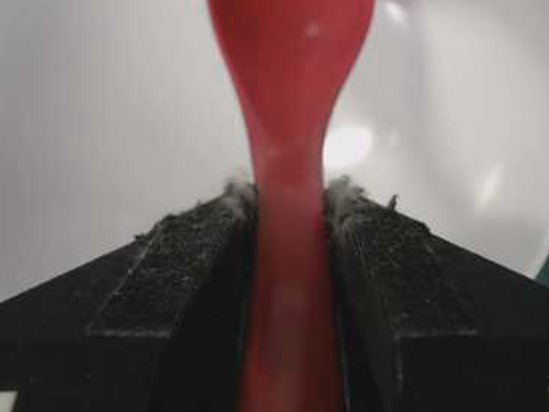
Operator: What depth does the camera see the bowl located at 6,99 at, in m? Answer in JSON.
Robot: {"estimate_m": 0.237}
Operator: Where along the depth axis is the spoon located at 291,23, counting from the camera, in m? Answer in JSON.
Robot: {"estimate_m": 0.172}
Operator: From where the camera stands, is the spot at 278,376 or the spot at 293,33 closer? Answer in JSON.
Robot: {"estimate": "spot at 278,376"}
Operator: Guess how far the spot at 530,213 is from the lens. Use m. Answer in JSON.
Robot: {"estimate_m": 0.204}
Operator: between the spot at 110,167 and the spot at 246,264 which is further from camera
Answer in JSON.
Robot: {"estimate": "spot at 110,167"}
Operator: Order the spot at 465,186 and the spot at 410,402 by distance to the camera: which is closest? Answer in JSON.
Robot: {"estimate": "spot at 410,402"}
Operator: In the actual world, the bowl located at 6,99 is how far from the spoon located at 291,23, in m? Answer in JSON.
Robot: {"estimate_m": 0.094}
